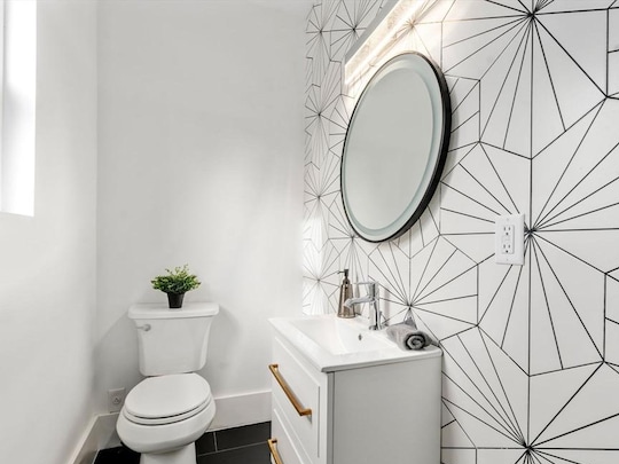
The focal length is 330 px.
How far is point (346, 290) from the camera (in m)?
1.523
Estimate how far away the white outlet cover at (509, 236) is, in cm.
83.3
